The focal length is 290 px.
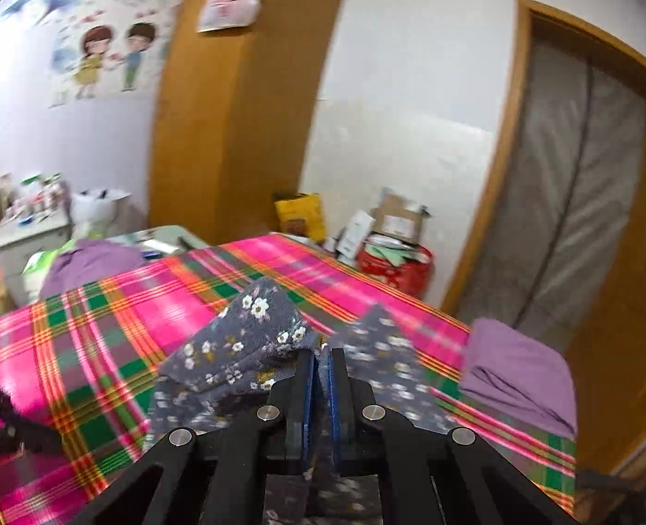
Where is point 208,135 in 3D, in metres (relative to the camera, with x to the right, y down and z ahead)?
(-0.489, -0.551, 1.083)

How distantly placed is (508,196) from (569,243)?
1.452 ft

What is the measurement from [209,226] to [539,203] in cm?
163.8

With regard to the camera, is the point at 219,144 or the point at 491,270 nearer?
the point at 219,144

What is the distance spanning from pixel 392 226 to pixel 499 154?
595 millimetres

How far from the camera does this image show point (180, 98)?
105.0cm

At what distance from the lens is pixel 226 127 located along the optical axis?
1.042m

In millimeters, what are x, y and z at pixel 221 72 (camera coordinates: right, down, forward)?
(-418, -798, 951)

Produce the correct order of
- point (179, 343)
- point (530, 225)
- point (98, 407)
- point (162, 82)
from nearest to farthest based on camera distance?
point (98, 407), point (179, 343), point (162, 82), point (530, 225)

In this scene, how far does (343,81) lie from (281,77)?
1.154ft

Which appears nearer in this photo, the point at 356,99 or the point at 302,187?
the point at 356,99

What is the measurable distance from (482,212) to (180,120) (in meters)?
1.421

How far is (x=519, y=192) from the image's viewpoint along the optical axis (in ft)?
3.886

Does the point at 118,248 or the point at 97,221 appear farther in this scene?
the point at 97,221

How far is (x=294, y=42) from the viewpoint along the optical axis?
3.486ft

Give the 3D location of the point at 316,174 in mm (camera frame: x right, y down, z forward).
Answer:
(-36, -482, 1532)

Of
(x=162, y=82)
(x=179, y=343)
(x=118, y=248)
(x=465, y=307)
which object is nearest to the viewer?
(x=179, y=343)

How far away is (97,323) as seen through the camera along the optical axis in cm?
30.0

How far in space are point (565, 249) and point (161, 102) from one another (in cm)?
219.6

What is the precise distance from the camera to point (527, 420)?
0.277 m

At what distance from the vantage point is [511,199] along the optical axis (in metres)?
1.215

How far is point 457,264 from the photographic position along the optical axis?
1223mm

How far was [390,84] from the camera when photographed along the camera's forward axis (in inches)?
46.14
